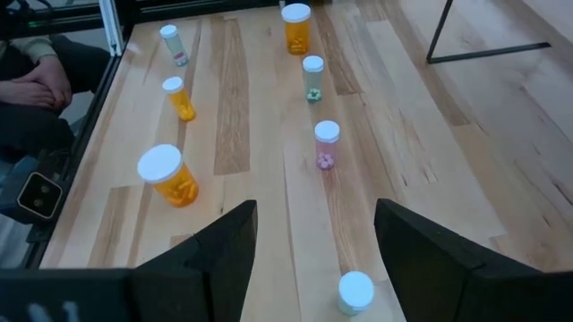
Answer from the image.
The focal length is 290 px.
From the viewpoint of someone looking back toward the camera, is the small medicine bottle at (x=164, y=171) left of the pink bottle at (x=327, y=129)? No.
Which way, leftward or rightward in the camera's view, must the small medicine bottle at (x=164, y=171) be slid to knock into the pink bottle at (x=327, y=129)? Rightward.
